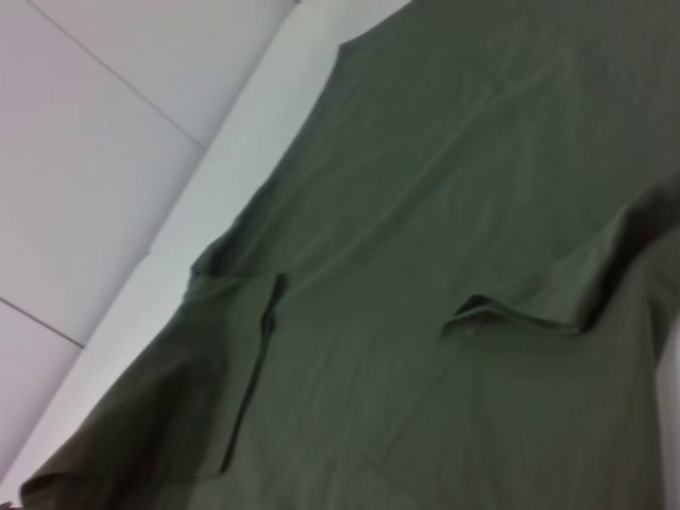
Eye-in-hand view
Input: Quick check: how far is pixel 459,312 from the cloth at 446,266? Measure in millimetres. Leave out the unit.
Output: 48
Input: Please estimate how far pixel 520,173 lies from pixel 94,328. Measure in millimetres. Leave out the unit.
Output: 741
Input: Does pixel 459,312 or pixel 205,218 sit farther from the camera?
Output: pixel 205,218
Input: 200 millimeters: is the cloth at 446,266 farther than that from the camera? (Y/N)
Output: Y
Input: Which is closer to where the photo was taken from, pixel 98,431 or pixel 543,231?
Output: pixel 543,231
Input: Camera-to-pixel 520,173 range? Measure in millimetres. Leave out the unit.
Output: 417
